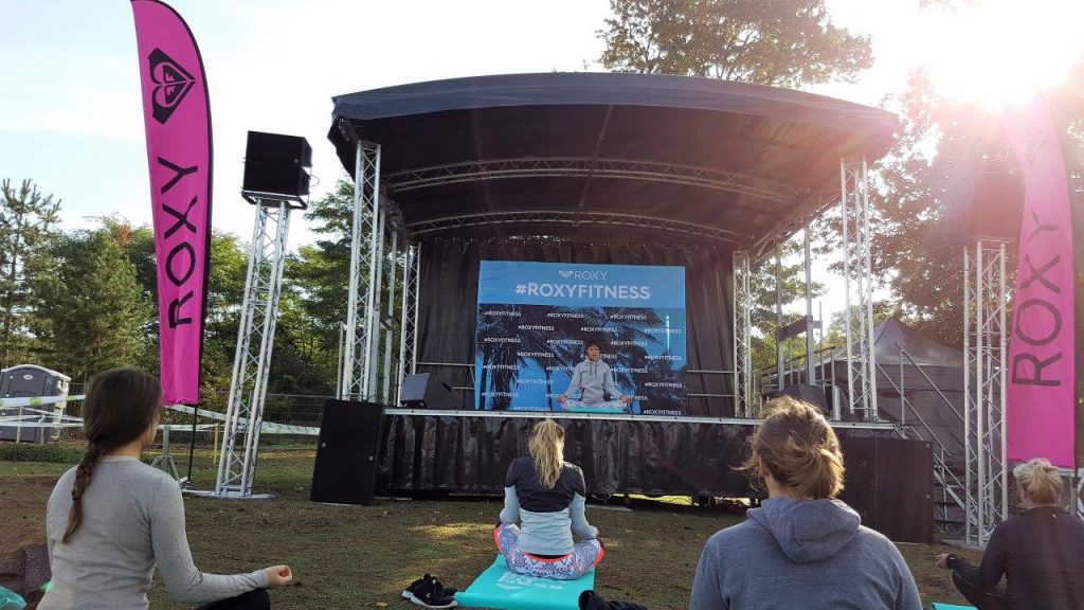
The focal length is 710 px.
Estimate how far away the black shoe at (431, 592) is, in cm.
421.5
